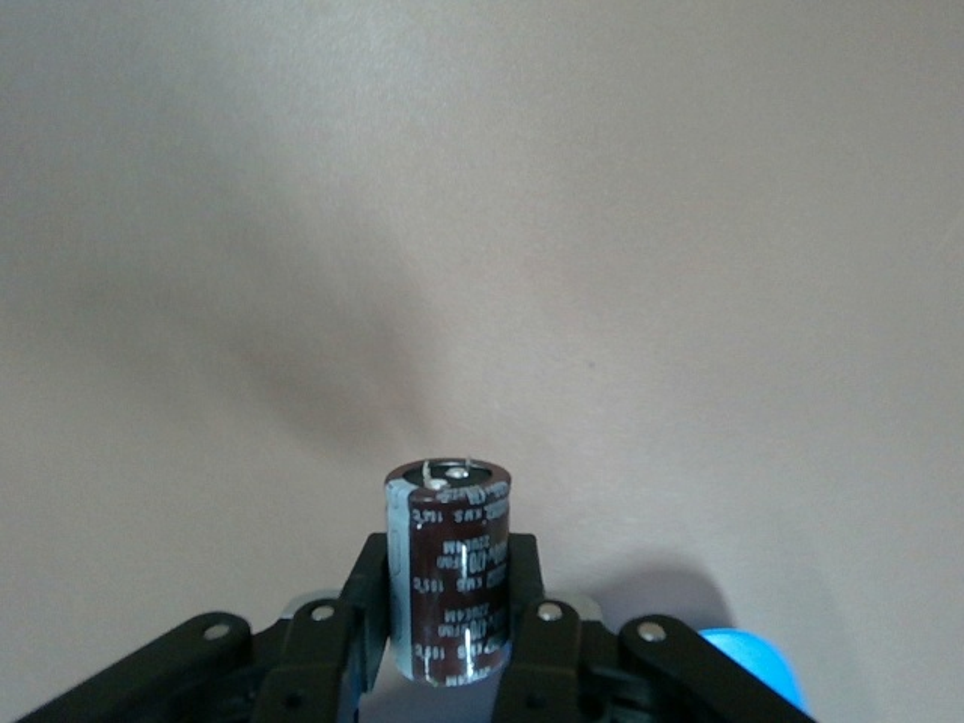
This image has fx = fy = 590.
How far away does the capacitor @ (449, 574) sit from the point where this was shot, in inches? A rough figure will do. 5 inches
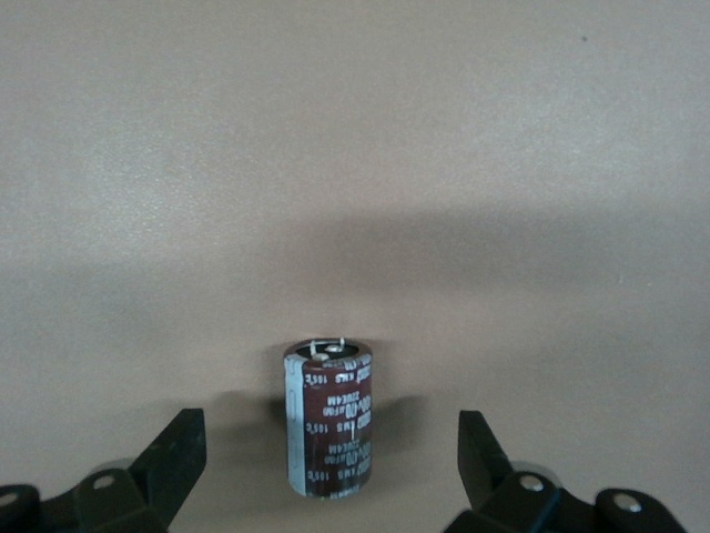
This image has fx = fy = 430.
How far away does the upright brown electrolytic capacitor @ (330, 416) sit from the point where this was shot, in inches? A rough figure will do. 5 inches
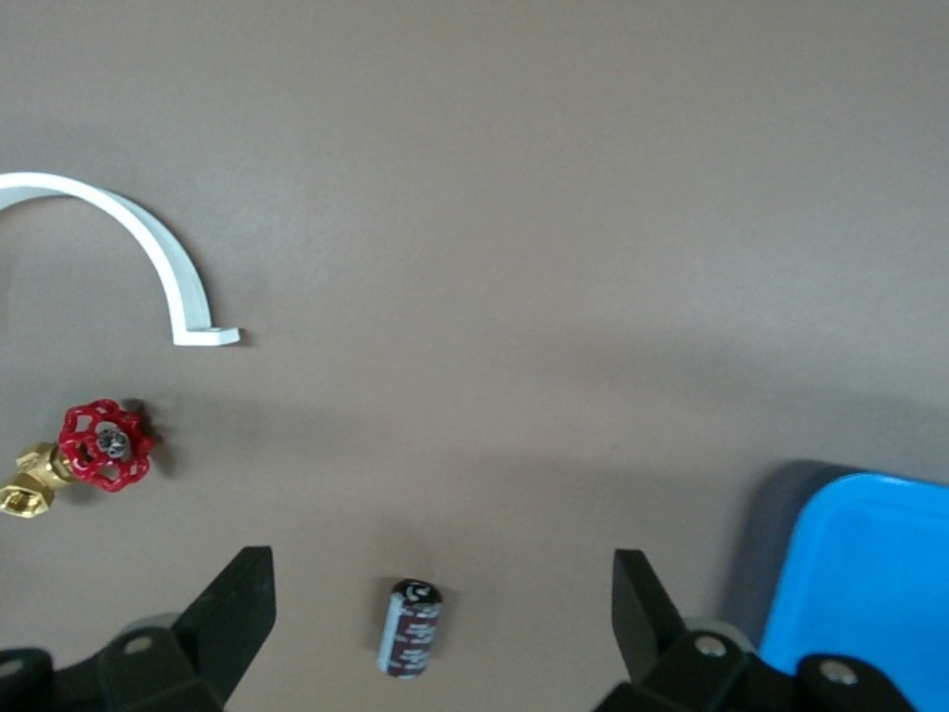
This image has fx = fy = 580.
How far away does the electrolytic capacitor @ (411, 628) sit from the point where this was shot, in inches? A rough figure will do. 13 inches
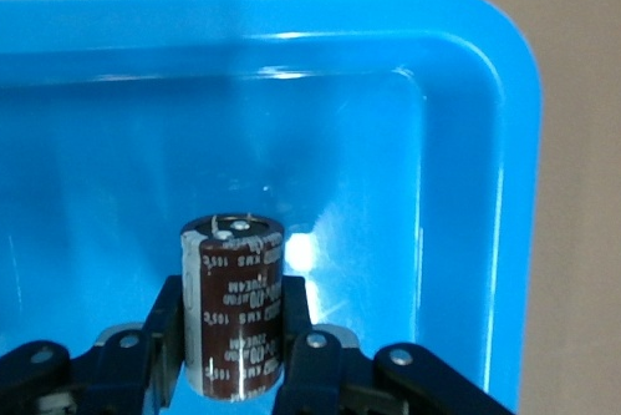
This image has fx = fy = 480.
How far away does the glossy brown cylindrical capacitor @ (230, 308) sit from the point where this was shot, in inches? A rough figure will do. 5 inches
